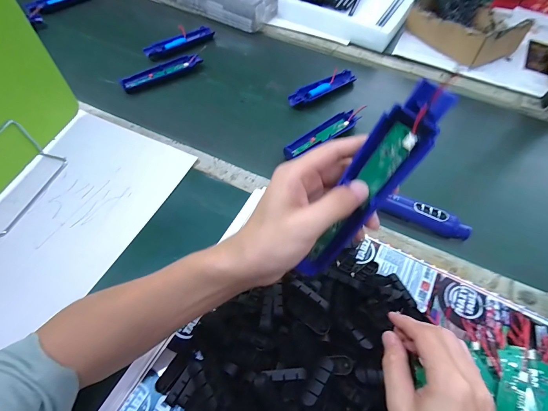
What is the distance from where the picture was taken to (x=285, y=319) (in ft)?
0.991

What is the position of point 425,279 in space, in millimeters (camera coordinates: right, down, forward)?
(202, 99, 393)

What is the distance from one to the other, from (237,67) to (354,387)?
627mm

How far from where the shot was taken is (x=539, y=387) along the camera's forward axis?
0.288 m

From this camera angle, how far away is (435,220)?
1.453 feet

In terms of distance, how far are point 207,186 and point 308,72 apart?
14.55 inches

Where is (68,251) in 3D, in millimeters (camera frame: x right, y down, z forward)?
(-302, 67, 436)

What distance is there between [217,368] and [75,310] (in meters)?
0.145

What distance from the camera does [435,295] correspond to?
1.255 feet

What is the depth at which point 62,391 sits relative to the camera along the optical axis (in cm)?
25.8

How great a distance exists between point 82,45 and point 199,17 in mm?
292

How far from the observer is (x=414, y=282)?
0.390 metres

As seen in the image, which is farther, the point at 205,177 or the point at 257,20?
the point at 257,20

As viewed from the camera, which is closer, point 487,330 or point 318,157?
point 318,157

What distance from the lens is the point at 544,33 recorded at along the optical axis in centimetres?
74.8

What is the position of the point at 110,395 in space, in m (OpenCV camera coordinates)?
(-0.177, 0.205, 0.319)

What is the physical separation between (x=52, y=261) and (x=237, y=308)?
0.991 feet

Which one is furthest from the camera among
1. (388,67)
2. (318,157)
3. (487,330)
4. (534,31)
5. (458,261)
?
(534,31)

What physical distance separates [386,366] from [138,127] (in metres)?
0.531

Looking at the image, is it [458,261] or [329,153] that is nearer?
[329,153]

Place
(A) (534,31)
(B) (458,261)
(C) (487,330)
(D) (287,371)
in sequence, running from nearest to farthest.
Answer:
(D) (287,371) < (C) (487,330) < (B) (458,261) < (A) (534,31)

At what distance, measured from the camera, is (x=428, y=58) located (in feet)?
2.294

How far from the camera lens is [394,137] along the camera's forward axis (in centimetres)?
21.5
